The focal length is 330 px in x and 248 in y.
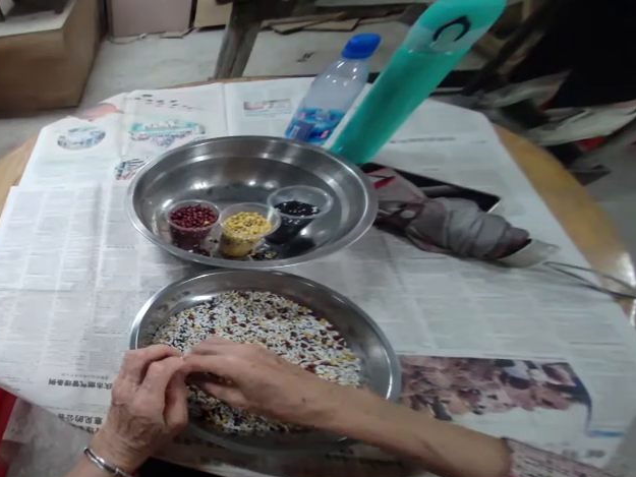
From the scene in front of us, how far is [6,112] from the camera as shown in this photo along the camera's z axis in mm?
1344

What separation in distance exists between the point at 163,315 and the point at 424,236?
0.34 meters

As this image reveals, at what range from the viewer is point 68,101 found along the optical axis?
1.55 meters

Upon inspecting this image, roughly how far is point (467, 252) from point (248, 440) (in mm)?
389

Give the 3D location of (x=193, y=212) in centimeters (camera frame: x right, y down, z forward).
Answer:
(-12.3, -5.2, 42.1)

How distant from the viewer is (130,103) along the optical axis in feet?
2.17

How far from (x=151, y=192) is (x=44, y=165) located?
0.25 metres

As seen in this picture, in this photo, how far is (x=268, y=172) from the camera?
493 millimetres

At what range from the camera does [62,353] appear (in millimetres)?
287

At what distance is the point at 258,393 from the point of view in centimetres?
27.1

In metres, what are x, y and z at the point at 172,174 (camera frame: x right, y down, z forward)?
(-0.167, -0.129, 0.474)

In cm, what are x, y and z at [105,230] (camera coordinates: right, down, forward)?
(-25.5, -3.4, 43.0)

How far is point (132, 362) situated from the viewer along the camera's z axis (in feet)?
0.82

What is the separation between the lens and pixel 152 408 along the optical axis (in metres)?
0.23

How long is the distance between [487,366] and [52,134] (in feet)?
2.53

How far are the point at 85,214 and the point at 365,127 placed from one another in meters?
0.40

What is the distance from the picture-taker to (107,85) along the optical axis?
1760 millimetres
